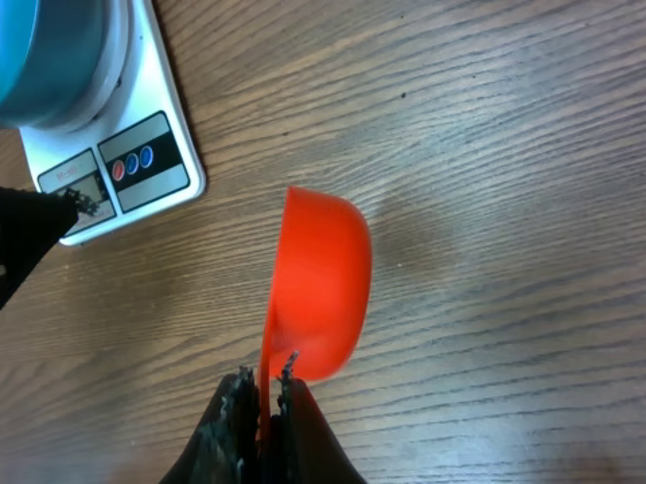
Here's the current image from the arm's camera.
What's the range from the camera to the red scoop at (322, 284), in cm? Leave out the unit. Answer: 11.8
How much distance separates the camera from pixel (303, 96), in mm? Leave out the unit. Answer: 278
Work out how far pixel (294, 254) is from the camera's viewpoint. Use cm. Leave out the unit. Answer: 11.8
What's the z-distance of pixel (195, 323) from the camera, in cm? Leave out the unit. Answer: 32.2
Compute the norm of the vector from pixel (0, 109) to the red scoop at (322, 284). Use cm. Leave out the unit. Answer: 23.2
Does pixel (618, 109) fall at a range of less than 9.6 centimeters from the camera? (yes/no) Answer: no
